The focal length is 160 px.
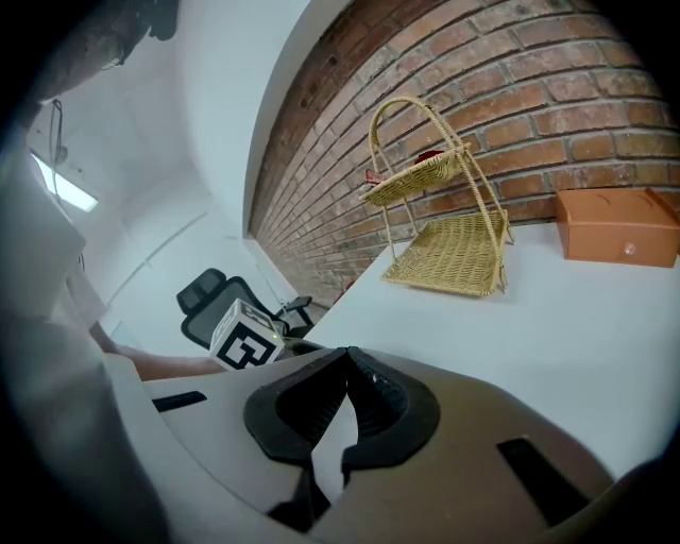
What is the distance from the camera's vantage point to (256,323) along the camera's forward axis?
0.525 feet

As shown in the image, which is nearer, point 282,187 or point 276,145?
point 276,145

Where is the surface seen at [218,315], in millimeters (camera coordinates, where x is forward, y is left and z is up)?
(853, 842, -288)

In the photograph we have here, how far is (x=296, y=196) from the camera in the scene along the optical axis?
822 millimetres

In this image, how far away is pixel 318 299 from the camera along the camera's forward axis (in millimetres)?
1960

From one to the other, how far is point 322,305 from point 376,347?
6.088 ft

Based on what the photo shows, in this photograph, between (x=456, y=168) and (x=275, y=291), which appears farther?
(x=275, y=291)

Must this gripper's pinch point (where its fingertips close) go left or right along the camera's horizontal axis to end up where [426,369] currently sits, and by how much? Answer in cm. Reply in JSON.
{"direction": "right", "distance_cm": 5.0}

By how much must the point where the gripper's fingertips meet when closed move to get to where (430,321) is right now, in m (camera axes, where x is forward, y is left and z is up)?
(0.144, -0.148, -0.034)

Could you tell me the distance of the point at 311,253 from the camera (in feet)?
3.875

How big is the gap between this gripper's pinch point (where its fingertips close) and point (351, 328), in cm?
25.5

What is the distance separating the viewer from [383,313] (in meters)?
0.334

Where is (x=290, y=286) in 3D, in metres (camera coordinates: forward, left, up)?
(2.684, 1.002, -0.274)

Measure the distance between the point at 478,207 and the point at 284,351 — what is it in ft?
1.696

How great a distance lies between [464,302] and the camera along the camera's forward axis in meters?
0.237

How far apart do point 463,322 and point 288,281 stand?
2623mm

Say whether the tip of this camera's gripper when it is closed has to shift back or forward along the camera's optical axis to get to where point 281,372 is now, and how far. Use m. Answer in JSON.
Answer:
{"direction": "back", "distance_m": 0.034}

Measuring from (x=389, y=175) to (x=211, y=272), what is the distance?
1.166 meters

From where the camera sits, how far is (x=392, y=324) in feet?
0.966

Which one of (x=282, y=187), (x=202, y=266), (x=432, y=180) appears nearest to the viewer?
(x=432, y=180)

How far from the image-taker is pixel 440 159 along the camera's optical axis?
0.472ft

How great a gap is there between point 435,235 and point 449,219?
0.196ft

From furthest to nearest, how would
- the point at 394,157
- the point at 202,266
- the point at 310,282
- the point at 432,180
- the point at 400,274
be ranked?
the point at 202,266, the point at 310,282, the point at 394,157, the point at 400,274, the point at 432,180

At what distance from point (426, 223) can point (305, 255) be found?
3.433ft

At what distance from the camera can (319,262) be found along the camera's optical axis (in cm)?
120.7

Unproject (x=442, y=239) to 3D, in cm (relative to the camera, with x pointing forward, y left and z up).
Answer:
(38.5, -24.9, 8.2)
